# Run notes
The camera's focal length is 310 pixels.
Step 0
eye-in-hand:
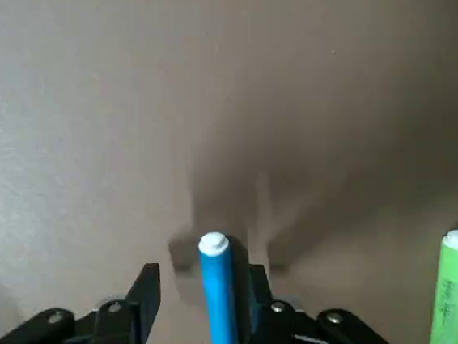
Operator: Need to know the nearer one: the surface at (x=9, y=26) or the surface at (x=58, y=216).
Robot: the surface at (x=9, y=26)
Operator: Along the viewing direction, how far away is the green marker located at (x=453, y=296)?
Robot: 16.2 centimeters
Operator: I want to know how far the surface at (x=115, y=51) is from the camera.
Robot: 13.1 centimeters
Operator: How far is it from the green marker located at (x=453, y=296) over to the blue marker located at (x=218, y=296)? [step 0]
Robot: 12.0 centimeters
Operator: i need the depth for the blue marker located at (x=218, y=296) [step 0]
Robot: 15.6 centimeters
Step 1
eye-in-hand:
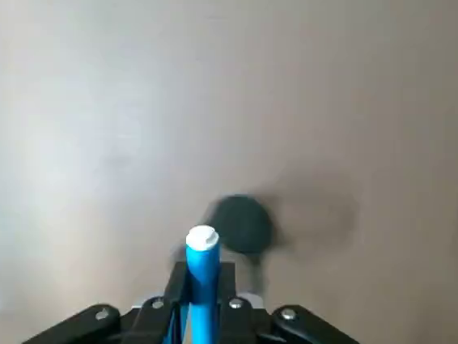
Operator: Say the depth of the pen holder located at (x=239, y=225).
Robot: 34.8 centimeters
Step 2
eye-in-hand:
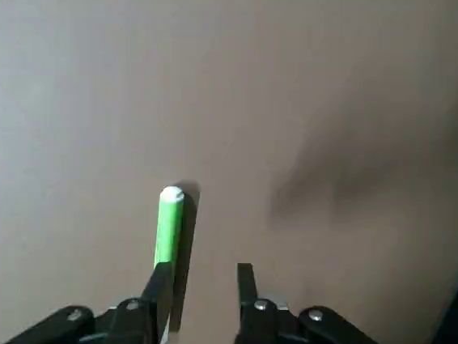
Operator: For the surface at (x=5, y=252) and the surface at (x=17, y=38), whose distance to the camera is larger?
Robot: the surface at (x=5, y=252)
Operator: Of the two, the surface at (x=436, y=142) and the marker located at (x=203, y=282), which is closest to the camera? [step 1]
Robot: the marker located at (x=203, y=282)
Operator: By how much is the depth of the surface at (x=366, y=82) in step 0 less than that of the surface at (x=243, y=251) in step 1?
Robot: 21.1 centimeters
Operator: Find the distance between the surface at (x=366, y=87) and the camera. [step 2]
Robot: 19.3 centimeters
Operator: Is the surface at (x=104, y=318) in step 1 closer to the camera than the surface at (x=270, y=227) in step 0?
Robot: yes
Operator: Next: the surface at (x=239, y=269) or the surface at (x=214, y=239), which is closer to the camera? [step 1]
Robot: the surface at (x=214, y=239)
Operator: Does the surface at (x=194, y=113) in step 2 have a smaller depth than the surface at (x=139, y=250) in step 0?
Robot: no
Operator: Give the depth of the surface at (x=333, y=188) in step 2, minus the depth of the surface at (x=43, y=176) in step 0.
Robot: 6.9 centimeters
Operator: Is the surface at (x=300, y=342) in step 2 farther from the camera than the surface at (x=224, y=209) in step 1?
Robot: no
